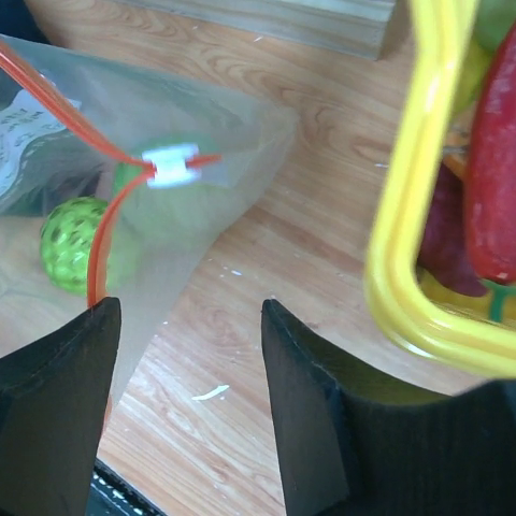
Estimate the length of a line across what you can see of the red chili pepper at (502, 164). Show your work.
Real size ~ 13.0 cm
Edge pixels: (493, 281), (515, 22)
Size in pixels = sqrt((515 - 493)**2 + (281 - 22)**2) = 260 px
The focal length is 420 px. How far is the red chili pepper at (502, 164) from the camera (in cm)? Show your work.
Distance = focal length * real size / size in pixels = 420 * 13.0 / 260 = 21.0 cm
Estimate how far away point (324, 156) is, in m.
0.363
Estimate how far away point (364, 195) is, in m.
0.351
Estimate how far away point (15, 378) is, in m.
0.079
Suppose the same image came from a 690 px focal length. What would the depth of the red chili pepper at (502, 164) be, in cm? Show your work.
Distance = focal length * real size / size in pixels = 690 * 13.0 / 260 = 34.5 cm
